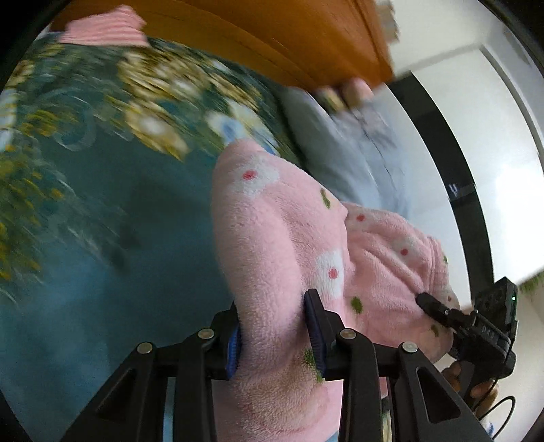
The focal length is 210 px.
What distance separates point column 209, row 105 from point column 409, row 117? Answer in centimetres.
151.7 centimetres
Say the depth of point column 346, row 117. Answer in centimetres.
80.9 centimetres
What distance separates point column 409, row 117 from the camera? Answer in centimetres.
112.8 centimetres
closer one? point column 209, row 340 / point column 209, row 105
point column 209, row 340
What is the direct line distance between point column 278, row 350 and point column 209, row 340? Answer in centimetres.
3.4 centimetres
